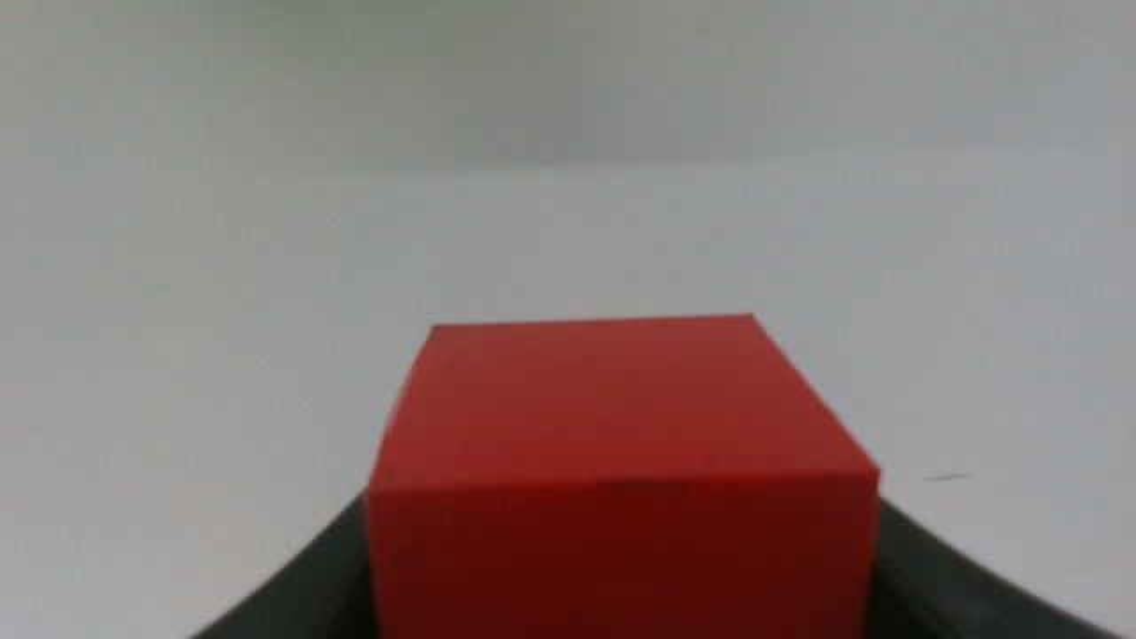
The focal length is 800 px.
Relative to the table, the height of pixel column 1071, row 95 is 0.0 inches.
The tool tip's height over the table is 3.2 inches.
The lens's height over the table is 7.5 inches.
